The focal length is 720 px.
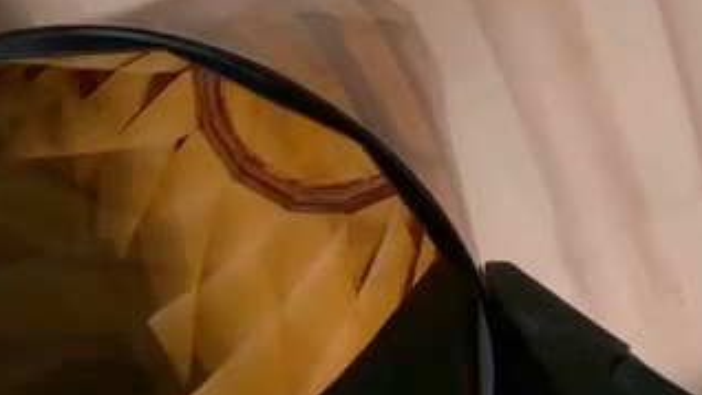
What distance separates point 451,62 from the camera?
221 millimetres

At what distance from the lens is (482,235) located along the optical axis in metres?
0.245

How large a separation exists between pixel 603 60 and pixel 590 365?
0.166 m

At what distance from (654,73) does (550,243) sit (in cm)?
6.7

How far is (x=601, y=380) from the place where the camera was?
67 mm

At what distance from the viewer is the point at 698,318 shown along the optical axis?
25.0cm

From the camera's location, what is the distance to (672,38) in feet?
0.689

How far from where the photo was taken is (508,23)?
0.702 ft

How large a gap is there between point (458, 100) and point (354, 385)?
169 millimetres

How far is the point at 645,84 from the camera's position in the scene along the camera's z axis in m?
0.217

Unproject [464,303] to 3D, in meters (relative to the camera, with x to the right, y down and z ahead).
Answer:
(0.014, 0.013, 0.090)

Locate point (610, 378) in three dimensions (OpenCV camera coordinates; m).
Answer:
(0.025, 0.017, 0.068)

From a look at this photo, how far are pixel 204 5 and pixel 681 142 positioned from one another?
0.157m

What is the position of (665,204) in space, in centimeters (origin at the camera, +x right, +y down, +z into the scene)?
(10.6, 0.2, 23.3)

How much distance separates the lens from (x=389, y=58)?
0.214 meters

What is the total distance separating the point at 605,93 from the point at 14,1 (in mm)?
187

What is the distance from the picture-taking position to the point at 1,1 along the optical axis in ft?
0.750

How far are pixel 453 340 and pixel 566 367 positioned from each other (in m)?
0.013
